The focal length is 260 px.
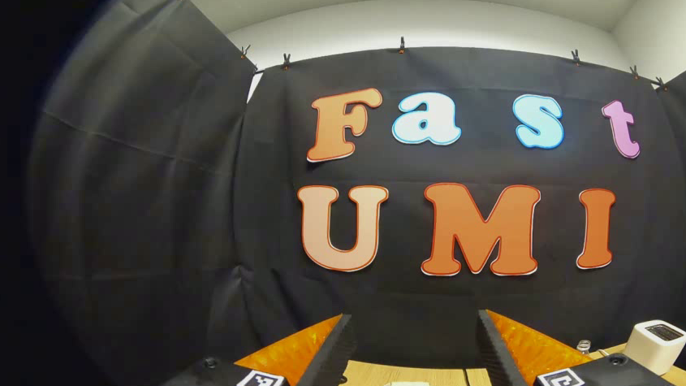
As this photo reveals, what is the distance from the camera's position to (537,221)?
0.62 metres

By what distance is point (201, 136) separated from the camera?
2.839ft

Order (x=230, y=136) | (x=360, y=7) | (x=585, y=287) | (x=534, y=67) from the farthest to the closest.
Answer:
(x=360, y=7), (x=230, y=136), (x=534, y=67), (x=585, y=287)

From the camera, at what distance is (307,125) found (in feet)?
3.21

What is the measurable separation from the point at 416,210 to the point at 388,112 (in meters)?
0.40

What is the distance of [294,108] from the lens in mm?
1030

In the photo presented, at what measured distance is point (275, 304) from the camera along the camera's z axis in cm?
88.4

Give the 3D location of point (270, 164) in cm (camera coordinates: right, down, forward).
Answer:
(-29.0, -12.5, 99.7)

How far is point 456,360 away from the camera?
621mm

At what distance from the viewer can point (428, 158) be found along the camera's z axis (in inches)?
30.36

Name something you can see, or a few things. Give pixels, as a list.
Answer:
- white box-shaped appliance (657, 344)

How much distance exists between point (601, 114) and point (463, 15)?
1087mm

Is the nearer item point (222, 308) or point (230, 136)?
point (222, 308)

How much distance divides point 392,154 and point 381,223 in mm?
250

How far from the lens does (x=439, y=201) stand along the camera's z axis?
733 mm

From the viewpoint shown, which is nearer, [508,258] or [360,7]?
[508,258]

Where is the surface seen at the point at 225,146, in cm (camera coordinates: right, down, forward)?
(-49.6, -21.1, 98.3)

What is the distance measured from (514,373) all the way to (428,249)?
70.7 centimetres
